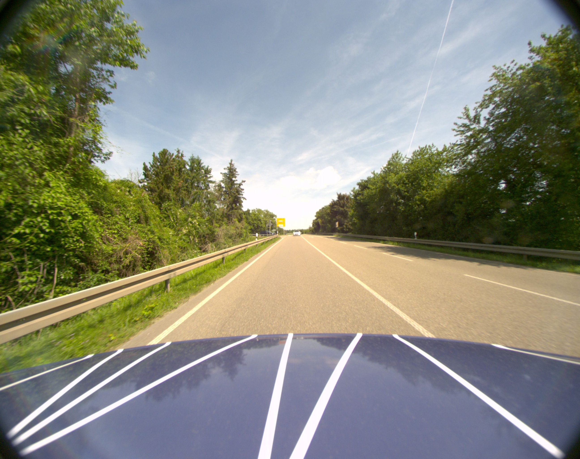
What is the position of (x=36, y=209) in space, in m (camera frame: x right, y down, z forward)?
(-5.56, -0.48, 4.45)

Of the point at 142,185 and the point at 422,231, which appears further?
the point at 422,231

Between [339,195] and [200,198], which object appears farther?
[339,195]

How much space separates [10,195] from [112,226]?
3603mm

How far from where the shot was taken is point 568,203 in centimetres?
1061

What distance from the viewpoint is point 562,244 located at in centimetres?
1110

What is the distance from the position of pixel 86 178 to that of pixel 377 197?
2542cm

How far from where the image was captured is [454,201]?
15769 mm

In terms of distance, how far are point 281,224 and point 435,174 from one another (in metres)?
50.0

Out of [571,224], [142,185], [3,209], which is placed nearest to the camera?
[3,209]

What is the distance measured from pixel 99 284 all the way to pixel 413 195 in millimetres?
25699

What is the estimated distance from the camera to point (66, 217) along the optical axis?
17.6ft

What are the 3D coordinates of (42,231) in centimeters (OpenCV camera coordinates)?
(-568, 0, 465)

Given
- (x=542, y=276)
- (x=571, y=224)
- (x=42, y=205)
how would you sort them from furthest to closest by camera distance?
(x=571, y=224)
(x=542, y=276)
(x=42, y=205)

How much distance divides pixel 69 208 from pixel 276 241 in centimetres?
2391

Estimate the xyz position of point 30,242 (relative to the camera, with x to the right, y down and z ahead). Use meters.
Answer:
(-6.20, 0.24, 4.84)

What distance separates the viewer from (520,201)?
429 inches

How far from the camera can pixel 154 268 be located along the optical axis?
9479 millimetres

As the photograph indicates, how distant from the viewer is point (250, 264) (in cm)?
1023

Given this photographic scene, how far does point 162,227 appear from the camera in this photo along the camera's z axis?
11.5m

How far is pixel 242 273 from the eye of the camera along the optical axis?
804 cm

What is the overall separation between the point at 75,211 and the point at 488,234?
18.5 m

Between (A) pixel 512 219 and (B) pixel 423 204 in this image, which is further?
(B) pixel 423 204
